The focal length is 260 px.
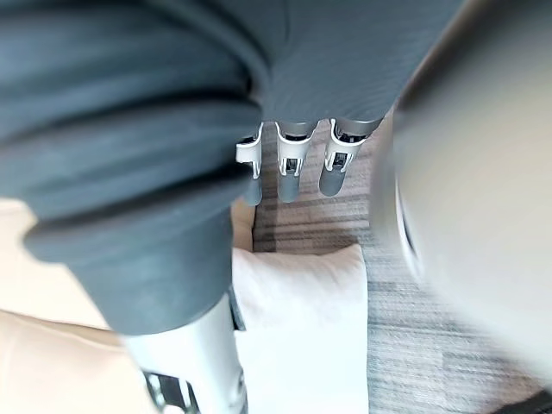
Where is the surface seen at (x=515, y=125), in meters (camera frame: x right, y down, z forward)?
(0.101, -0.038, 0.105)

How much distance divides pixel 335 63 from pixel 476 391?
60.4 centimetres

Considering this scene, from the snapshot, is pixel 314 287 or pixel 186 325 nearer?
pixel 186 325

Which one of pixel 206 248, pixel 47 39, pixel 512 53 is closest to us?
pixel 47 39

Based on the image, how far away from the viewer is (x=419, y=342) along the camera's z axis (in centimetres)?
49.8

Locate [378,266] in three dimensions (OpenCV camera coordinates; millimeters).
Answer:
(228, 103, 549)

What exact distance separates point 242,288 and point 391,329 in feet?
1.107

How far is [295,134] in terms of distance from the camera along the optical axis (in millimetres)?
136

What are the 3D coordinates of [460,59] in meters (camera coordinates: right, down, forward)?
(0.085, -0.071, 0.115)

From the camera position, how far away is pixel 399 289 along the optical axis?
527 millimetres

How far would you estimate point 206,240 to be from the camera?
6.1 centimetres

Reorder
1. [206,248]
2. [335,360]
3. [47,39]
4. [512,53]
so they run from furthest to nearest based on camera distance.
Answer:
[335,360]
[512,53]
[206,248]
[47,39]

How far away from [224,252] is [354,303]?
18.51 inches

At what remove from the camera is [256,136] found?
134mm

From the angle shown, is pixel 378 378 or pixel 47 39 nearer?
pixel 47 39

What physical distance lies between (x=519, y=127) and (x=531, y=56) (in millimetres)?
26

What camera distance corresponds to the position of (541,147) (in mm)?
101

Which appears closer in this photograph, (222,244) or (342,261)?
(222,244)

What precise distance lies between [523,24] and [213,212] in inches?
5.31

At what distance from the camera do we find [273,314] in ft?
1.302

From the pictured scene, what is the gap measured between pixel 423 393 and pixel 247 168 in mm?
608

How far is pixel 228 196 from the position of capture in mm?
62

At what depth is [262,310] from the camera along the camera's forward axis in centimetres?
39.1
